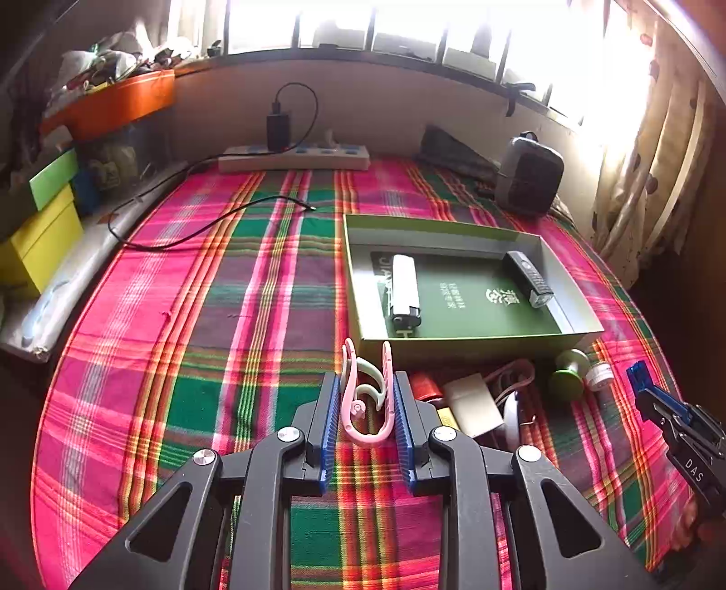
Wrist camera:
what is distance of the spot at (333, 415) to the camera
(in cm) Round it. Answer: Looks like 9 cm.
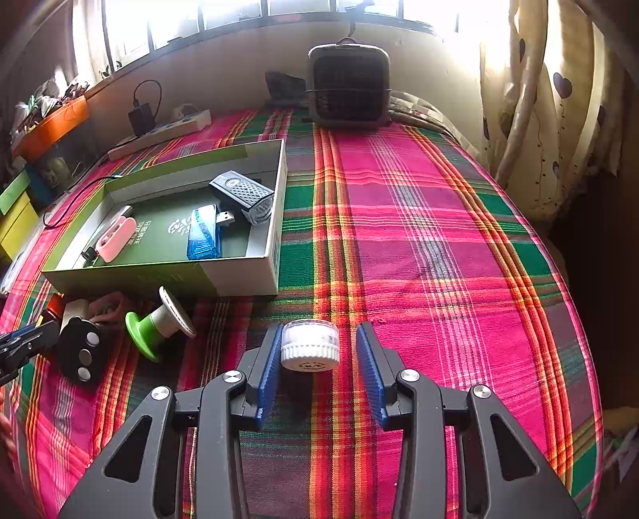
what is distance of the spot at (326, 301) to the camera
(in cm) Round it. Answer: Looks like 14 cm.
